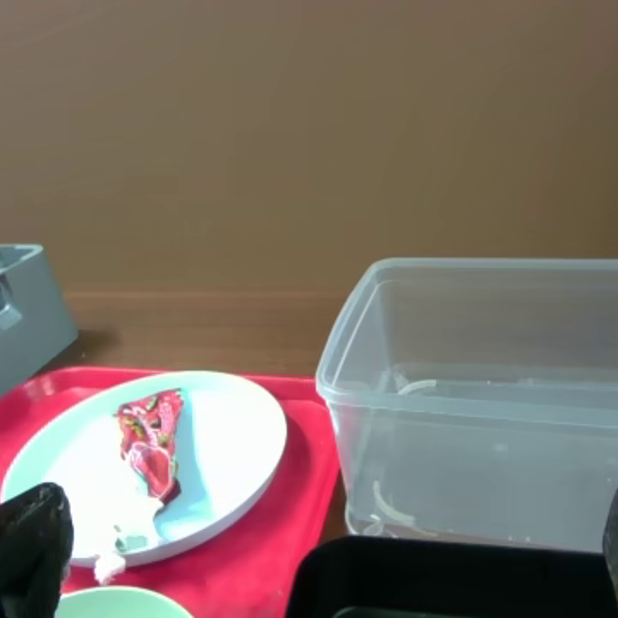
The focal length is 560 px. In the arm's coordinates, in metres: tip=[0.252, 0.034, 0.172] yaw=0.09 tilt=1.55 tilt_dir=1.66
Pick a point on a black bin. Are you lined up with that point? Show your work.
Black bin: at (483, 575)
Going straight down, the gripper lands: below the picture
Offset right in the picture ≈ 0.055 m
Offset up in the picture ≈ 0.109 m
Picture right, in the arm's axes = (cos(yaw), sin(yaw)) = (cos(0.09), sin(0.09)) = (0.996, 0.090)
Picture up, in the arm's axes = (-sin(yaw), cos(yaw)) = (-0.090, 0.996)
Move = offset right × picture right + offset up × picture up = 0.055 × (0.996, 0.090) + 0.109 × (-0.090, 0.996) = (0.045, 0.114) m
Target = tip + move = (0.252, 0.034) + (0.045, 0.114) = (0.297, 0.148) m
Length of the move = √(0.045² + 0.114²) = 0.123 m
Lined up (within 0.02 m)? 0.123 ≥ 0.02, so no
